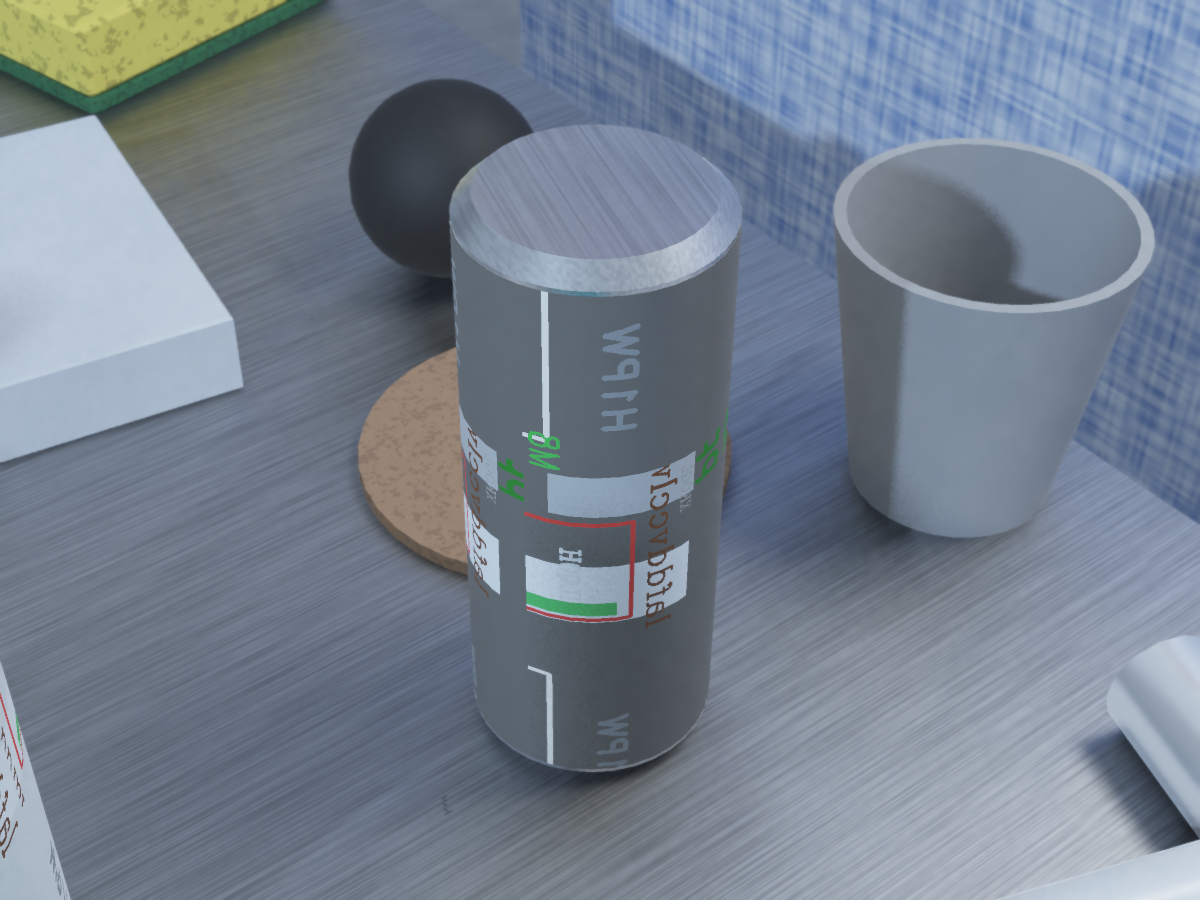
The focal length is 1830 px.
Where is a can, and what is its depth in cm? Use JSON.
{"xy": [593, 435], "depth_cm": 33.2}
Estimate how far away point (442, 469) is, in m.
0.47
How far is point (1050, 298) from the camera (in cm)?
46.2
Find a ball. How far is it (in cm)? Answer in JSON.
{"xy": [424, 165], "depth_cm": 50.0}
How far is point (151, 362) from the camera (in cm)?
47.9
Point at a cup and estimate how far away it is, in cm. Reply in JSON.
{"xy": [966, 370], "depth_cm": 41.3}
